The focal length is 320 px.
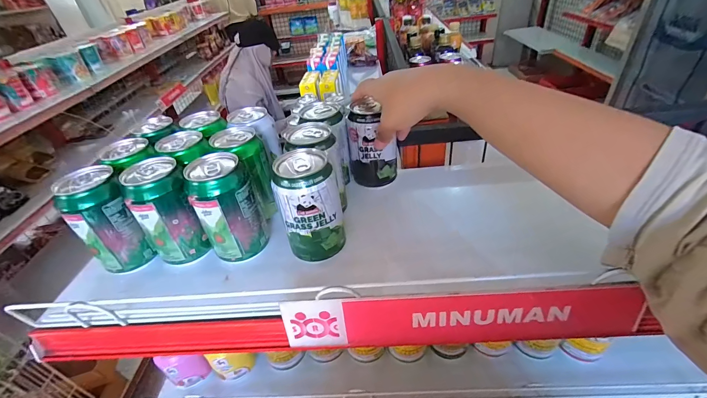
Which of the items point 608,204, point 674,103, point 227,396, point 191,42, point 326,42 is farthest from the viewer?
point 191,42

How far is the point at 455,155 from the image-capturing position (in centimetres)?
51.1

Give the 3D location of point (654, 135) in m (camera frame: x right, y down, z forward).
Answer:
(0.212, -0.045, 0.225)

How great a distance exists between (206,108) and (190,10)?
26.48 inches

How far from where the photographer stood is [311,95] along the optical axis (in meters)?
0.733

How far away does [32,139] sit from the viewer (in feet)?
4.296

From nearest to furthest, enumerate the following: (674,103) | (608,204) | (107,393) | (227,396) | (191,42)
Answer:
(608,204)
(227,396)
(107,393)
(674,103)
(191,42)

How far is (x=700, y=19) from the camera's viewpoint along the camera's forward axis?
115.5 cm

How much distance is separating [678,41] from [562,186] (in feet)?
5.183

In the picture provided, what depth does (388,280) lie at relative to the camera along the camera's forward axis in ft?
1.110

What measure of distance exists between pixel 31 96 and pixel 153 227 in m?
1.293

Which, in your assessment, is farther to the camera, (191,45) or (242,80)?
(191,45)

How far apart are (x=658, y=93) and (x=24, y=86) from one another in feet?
8.216

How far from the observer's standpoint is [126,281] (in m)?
0.366

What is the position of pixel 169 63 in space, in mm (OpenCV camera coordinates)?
(-1215, -894, 2103)

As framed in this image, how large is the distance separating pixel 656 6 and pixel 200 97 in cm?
270.6

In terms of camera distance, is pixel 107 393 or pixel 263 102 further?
pixel 263 102

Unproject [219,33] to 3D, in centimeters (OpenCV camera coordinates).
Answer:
(-101.4, -124.7, 240.9)

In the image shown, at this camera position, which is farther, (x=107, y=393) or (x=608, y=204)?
(x=107, y=393)

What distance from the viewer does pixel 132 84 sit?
72.22 inches

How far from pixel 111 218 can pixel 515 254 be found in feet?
1.433

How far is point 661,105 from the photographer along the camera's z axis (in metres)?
1.414

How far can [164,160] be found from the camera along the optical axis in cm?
34.3
